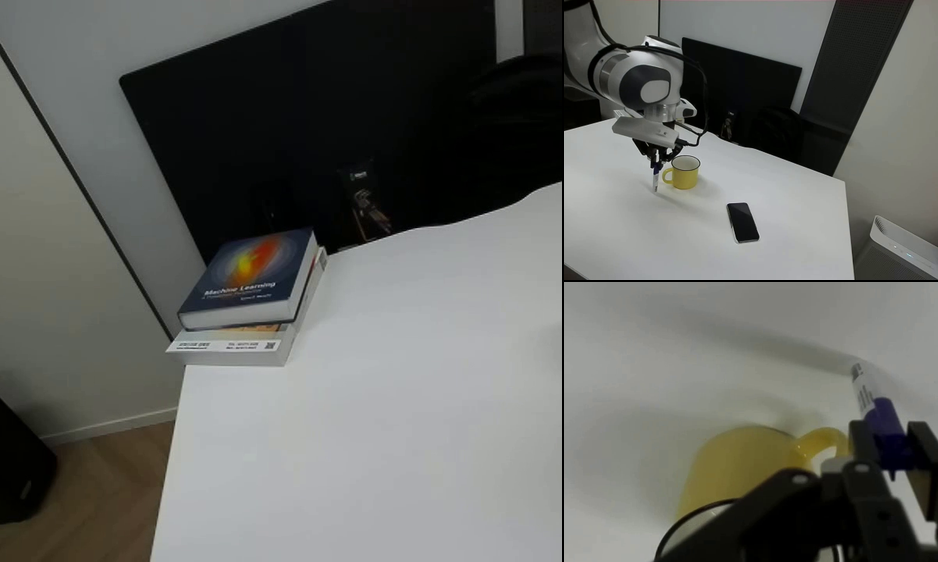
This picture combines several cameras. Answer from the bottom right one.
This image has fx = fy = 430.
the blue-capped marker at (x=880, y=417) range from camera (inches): 6.8
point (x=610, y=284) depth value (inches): 10.0
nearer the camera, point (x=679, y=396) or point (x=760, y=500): point (x=760, y=500)
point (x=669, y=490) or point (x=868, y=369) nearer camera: point (x=868, y=369)
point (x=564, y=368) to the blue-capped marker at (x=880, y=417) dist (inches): 7.8
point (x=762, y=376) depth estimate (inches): 10.9
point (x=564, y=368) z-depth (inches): 11.0
